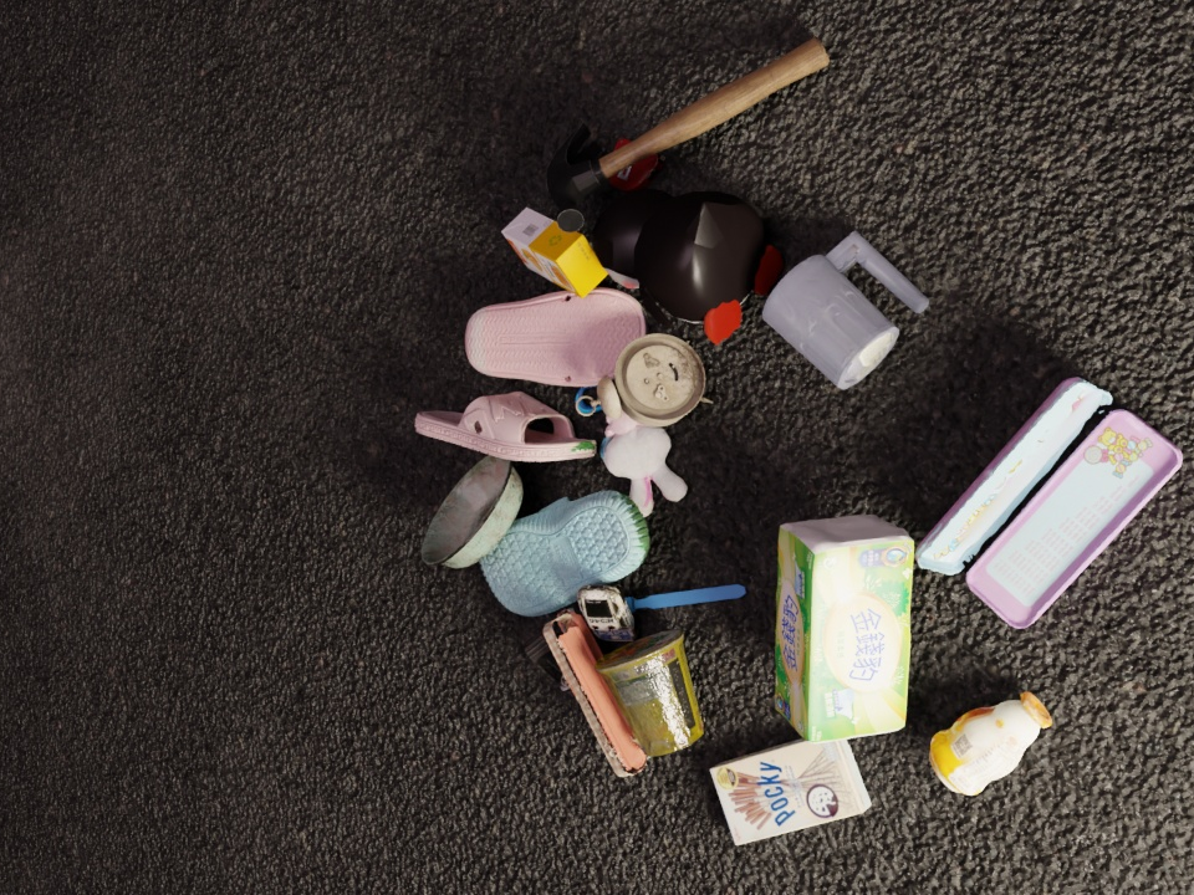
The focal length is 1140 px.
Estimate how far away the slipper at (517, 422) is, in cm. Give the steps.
Edges: (417, 413), (596, 452)
Physical size parallel to the image plane ≈ 20.6 cm
Size in the image = √((596 - 417)² + (452 - 413)²) = 183 px
Depth = focal length × physical size / size in the image = 1140 × 20.6 / 183 = 128.3 cm
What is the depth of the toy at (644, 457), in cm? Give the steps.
Edges: (608, 417), (652, 511)
Physical size parallel to the image plane ≈ 11.2 cm
Size in the image = √((652 - 608)² + (511 - 417)²) = 104 px
Depth = focal length × physical size / size in the image = 1140 × 11.2 / 104 = 122.8 cm
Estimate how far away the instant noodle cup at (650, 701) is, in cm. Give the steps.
Edges: (636, 639), (679, 750)
Physical size parallel to the image plane ≈ 12.4 cm
Size in the image = √((679 - 636)² + (750 - 639)²) = 119 px
Depth = focal length × physical size / size in the image = 1140 × 12.4 / 119 = 118.8 cm
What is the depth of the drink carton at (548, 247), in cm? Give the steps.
Edges: (508, 224), (602, 281)
Physical size parallel to the image plane ≈ 11.9 cm
Size in the image = √((602 - 508)² + (281 - 224)²) = 110 px
Depth = focal length × physical size / size in the image = 1140 × 11.9 / 110 = 123.3 cm
